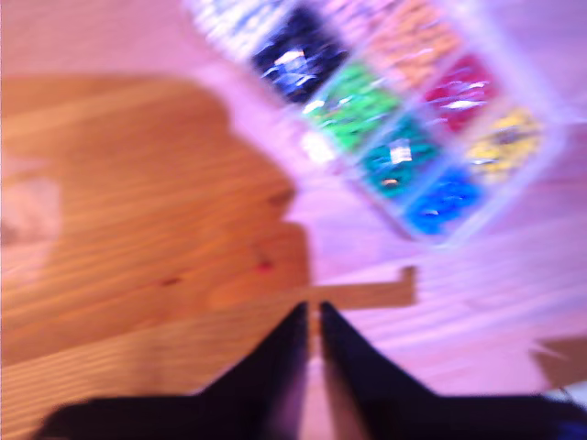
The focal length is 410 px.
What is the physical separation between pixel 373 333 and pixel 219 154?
0.10 m

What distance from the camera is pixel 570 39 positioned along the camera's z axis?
158 millimetres

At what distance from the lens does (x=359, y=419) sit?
0.252ft

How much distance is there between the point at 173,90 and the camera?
0.498 feet

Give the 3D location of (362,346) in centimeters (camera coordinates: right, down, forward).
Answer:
(1.5, 2.9, 9.9)

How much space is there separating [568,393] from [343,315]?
0.12 meters

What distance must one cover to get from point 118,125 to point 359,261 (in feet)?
0.35

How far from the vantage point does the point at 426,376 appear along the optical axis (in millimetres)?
188

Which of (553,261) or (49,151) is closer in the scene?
(49,151)

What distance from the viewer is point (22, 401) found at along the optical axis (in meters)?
0.18

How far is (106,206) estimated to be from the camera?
0.16 meters

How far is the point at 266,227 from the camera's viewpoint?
166 millimetres

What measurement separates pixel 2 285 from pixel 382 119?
16.1 cm

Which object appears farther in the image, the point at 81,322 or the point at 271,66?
the point at 81,322

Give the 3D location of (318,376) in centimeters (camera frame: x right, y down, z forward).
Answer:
(0.8, 6.7, 18.5)

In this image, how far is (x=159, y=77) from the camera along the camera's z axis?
5.92 inches

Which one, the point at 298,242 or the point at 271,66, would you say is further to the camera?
the point at 298,242

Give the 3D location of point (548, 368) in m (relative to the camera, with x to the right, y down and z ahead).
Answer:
(0.114, 0.066, 0.192)

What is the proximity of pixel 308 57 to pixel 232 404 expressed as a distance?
0.396 ft

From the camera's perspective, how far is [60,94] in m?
0.15

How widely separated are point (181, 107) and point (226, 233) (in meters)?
0.05
